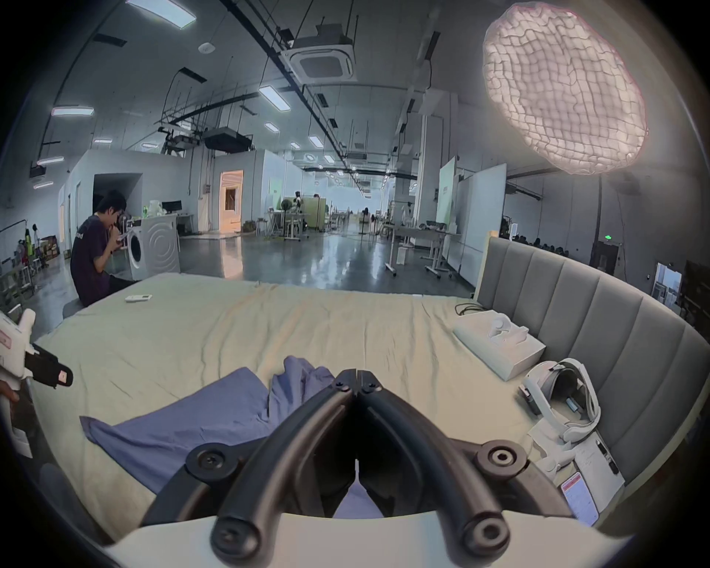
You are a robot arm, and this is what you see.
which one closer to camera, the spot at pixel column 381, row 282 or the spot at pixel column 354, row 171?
the spot at pixel column 381, row 282
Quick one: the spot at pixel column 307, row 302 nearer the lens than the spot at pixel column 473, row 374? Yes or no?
no
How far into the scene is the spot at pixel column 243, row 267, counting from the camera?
3.10 m, roughly.
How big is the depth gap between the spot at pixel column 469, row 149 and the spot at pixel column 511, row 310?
Depth difference is 4.24 m.
